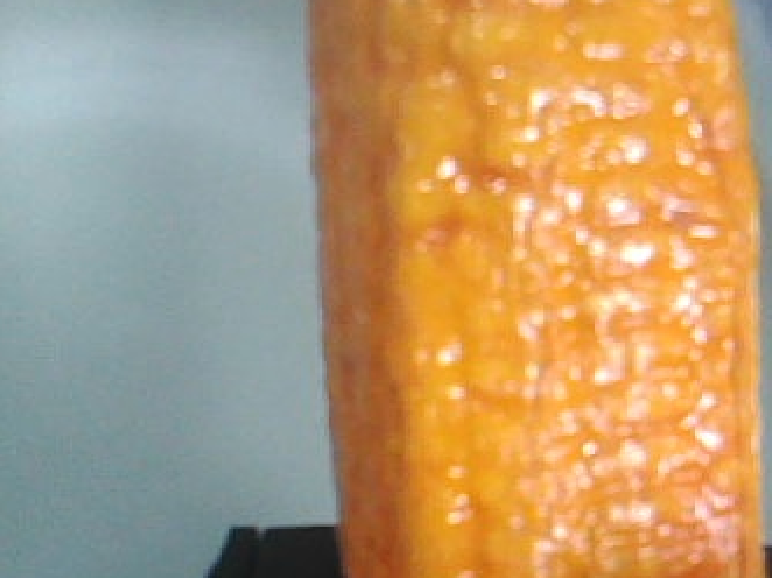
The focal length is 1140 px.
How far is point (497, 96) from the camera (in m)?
0.080
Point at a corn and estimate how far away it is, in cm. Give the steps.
Location: (535, 166)
Opposite edges: (331, 421), (757, 398)
Apparent size = √((757 - 331)² + (421 - 398)²) = 427 px
Physical size ≈ 3.3 cm
Distance = focal length × physical size / apparent size = 1140 × 3.3 / 427 = 8.8 cm
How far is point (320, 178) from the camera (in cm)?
8.8
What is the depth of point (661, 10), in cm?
8.3
